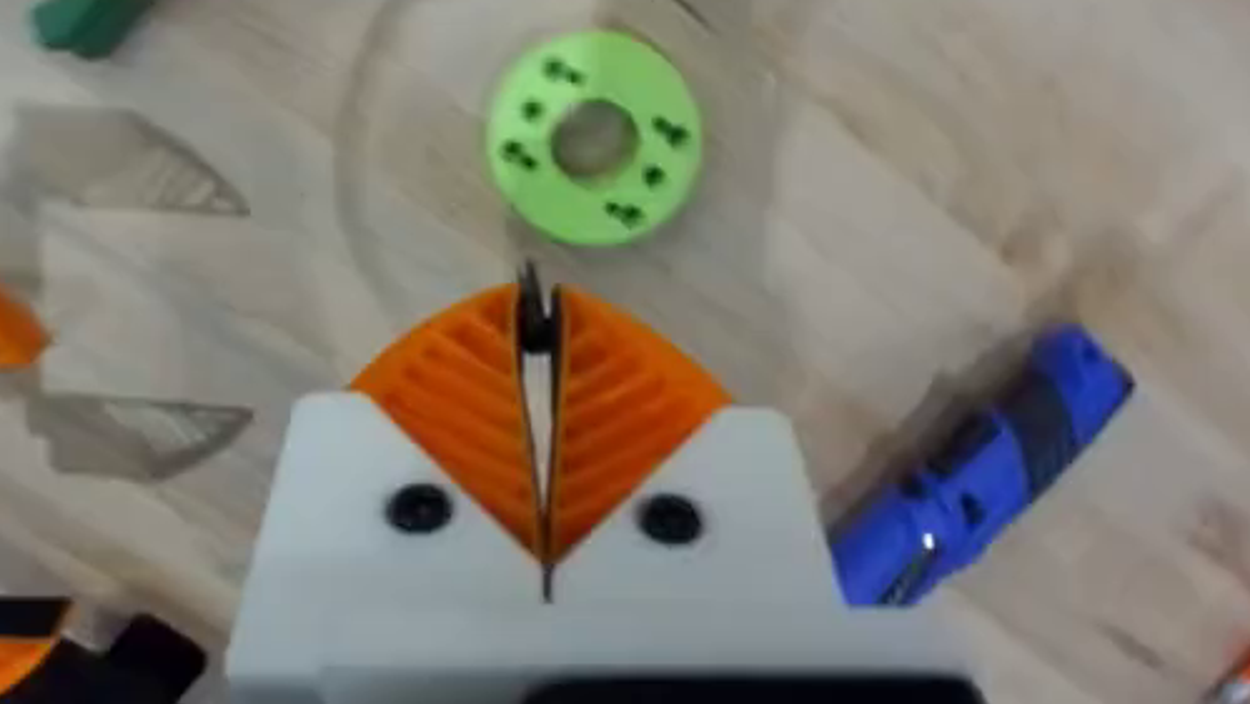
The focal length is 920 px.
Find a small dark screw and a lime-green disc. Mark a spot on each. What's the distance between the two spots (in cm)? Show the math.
Small dark screw: pixel (419, 509), depth: about 14.5 cm
Lime-green disc: pixel (592, 66), depth: about 37.2 cm
Gap in the image plane: about 13.1 cm
Depth gap = 37.2 - 14.5 = 22.7 cm
Total distance = sqrt(gap in the image plane^2 + depth gap^2) = sqrt(13.1^2 + 22.7^2) = 26.2 cm
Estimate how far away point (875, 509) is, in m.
0.43
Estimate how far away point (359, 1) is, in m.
0.38
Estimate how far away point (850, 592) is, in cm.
42.6
